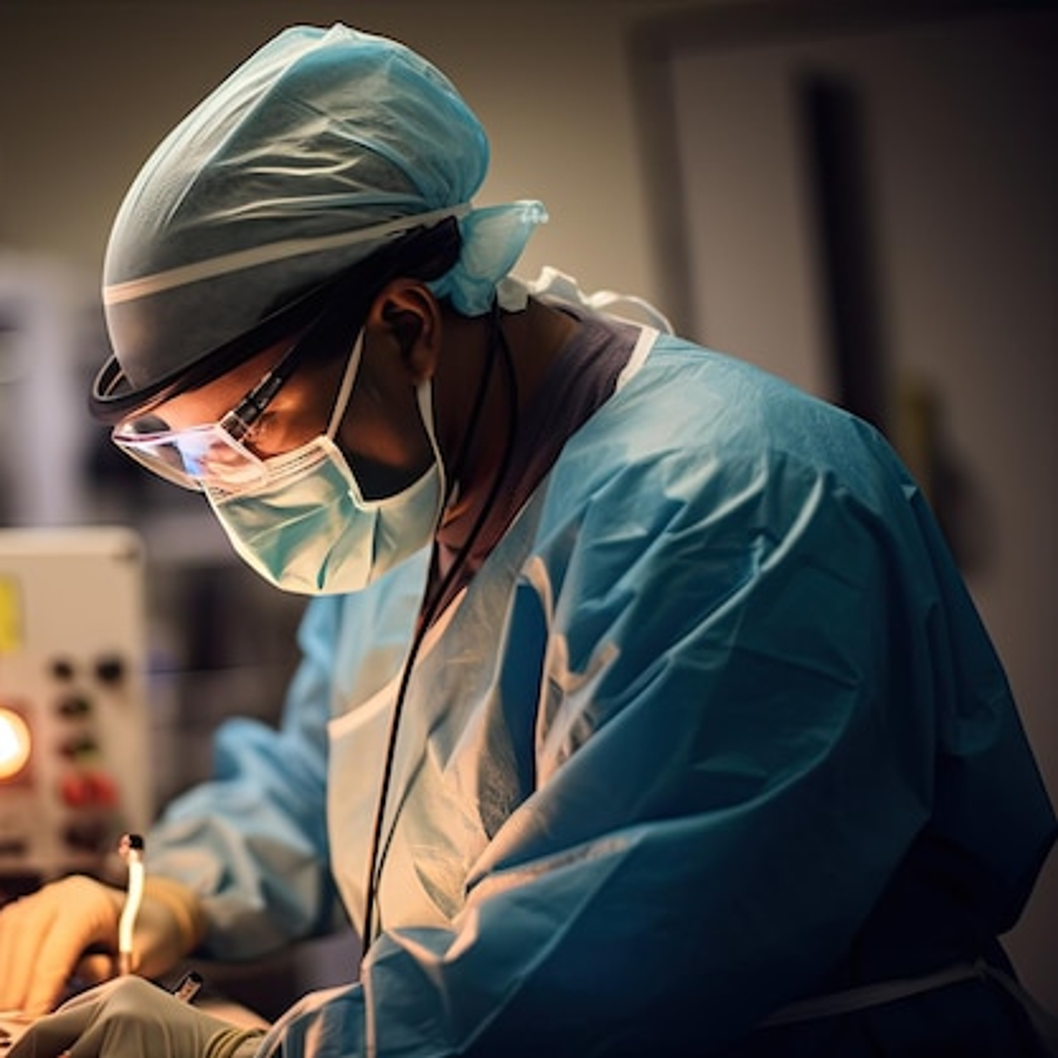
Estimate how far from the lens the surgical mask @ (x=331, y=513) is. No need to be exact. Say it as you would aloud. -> one hundred fifty-three centimetres
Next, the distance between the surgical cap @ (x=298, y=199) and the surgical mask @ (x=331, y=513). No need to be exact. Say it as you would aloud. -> twenty-one centimetres
